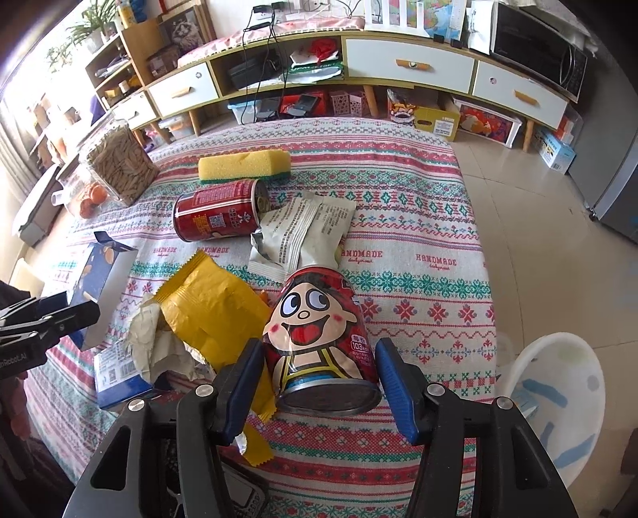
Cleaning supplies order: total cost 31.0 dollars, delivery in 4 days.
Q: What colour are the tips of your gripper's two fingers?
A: The tips of my gripper's fingers are blue.
Q: Need to know if the red cartoon-face can at (323, 331) is further from the camera than the flat blue carton at (120, 379).
A: No.
Q: Find which of the yellow sponge at (243, 165) and the yellow wrapper at (211, 303) lies farther from the camera.
A: yellow sponge
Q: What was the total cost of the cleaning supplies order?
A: The total cost of the order was 31.0 dollars.
Q: Given the spot at (186, 177) and the spot at (158, 322), return the one farther from the camera.
A: spot at (186, 177)
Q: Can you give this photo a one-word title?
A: Clutter
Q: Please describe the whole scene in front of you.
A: I'm looking down at a table covered with a patterned cloth, with cans, a sponge, packets and small boxes scattered on it. My gripper is open around a can with a cartoon face. Behind the table there is a long cabinet with white drawers and a microwave on top, and a white bin stands on the tiled floor to the right.
Q: Tell me the distance between the camera and the grey foil packet at (303, 231). Use centimetres. Leave out the unit.
A: 19.2
